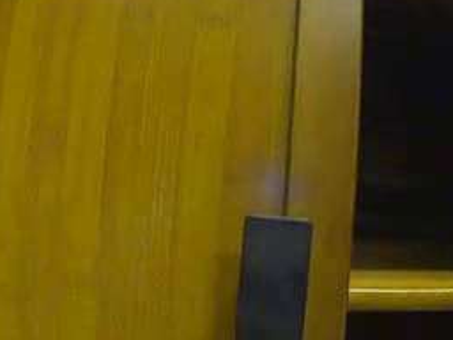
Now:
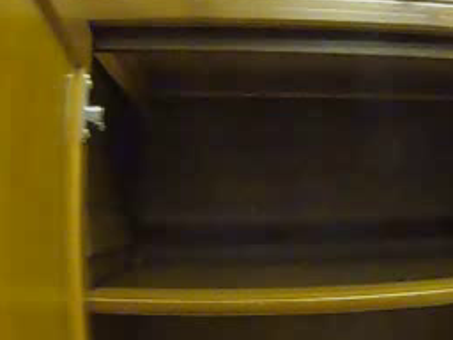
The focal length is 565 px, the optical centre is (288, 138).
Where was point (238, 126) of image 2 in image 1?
hidden
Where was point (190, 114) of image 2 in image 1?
hidden
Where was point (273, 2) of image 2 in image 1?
out of view
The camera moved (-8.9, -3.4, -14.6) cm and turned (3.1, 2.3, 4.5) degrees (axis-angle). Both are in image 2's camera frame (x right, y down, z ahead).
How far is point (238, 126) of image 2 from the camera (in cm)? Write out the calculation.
In image 1: hidden, so can't triangulate
Depth ≈ 77.2 cm
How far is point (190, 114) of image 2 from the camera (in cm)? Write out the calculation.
In image 1: hidden, so can't triangulate
Depth ≈ 76.5 cm
